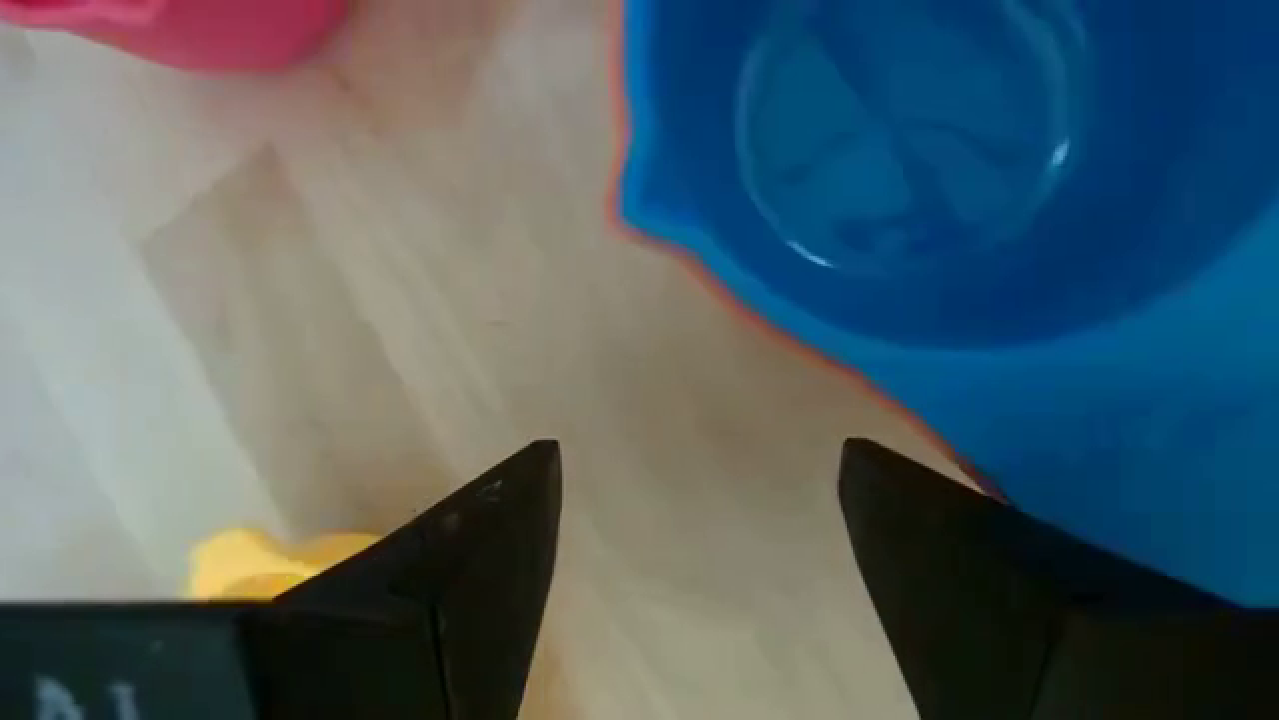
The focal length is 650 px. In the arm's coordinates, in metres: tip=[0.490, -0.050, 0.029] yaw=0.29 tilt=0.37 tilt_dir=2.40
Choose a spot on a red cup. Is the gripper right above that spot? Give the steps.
Red cup: at (188, 33)
Spot straight below the gripper: (717, 454)
Gap right in the image ≈ -0.096 m
Gap up in the image ≈ 0.081 m
Image right, in the arm's axes = (cos(yaw), sin(yaw)) = (cos(0.29), sin(0.29)) = (0.958, 0.286)
Image up, in the arm's axes = (-sin(yaw), cos(yaw)) = (-0.286, 0.958)
Move = gap right × image right + gap up × image up = -0.096 × (0.958, 0.286) + 0.081 × (-0.286, 0.958) = (-0.115, 0.050) m
Target = tip + move = (0.490, -0.050) + (-0.115, 0.050) = (0.375, 0.000) m
Distance to move = √((-0.115)² + 0.050²) = 0.125 m
Lined up (within 0.02 m)? 0.125 ≥ 0.02, so no
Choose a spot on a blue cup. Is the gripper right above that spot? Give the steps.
Blue cup: at (962, 179)
Spot straight below the gripper: (717, 454)
Gap right in the image ≈ 0.042 m
Gap up in the image ≈ 0.050 m
Image right, in the arm's axes = (cos(yaw), sin(yaw)) = (cos(0.29), sin(0.29)) = (0.958, 0.286)
Image up, in the arm's axes = (-sin(yaw), cos(yaw)) = (-0.286, 0.958)
Move = gap right × image right + gap up × image up = 0.042 × (0.958, 0.286) + 0.050 × (-0.286, 0.958) = (0.026, 0.060) m
Target = tip + move = (0.490, -0.050) + (0.026, 0.060) = (0.516, 0.010) m
Distance to move = √(0.026² + 0.060²) = 0.065 m
Lined up (within 0.02 m)? 0.065 ≥ 0.02, so no
